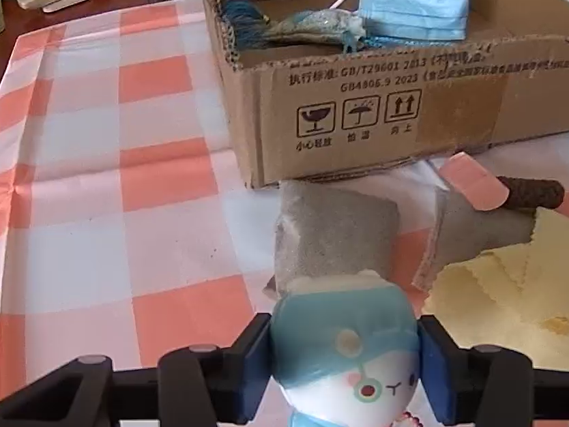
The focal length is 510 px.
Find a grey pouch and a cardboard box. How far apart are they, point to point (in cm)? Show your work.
Grey pouch: at (331, 231), depth: about 23.5 cm
Cardboard box: at (309, 111), depth: about 25.1 cm
Gap in the image plane: about 6.0 cm
Depth gap = 25.1 - 23.5 = 1.6 cm
Total distance = sqrt(gap in the image plane^2 + depth gap^2) = sqrt(6.0^2 + 1.6^2) = 6.2 cm
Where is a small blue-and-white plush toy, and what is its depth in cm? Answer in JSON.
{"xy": [343, 336], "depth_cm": 12.7}
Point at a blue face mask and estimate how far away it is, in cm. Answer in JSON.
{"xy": [404, 3], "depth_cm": 38.0}
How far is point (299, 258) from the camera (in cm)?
22.4
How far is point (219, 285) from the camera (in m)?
0.236
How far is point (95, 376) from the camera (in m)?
0.082
